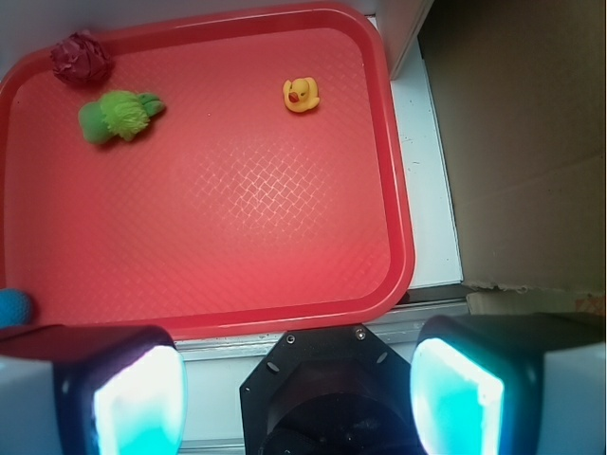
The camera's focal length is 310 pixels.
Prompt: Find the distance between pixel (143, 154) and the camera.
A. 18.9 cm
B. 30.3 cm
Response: B

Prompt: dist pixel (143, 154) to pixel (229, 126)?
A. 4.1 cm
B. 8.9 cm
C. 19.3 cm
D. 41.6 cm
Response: B

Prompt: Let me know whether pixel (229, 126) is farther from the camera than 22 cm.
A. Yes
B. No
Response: A

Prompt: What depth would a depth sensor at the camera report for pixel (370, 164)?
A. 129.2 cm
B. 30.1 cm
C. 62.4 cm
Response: B

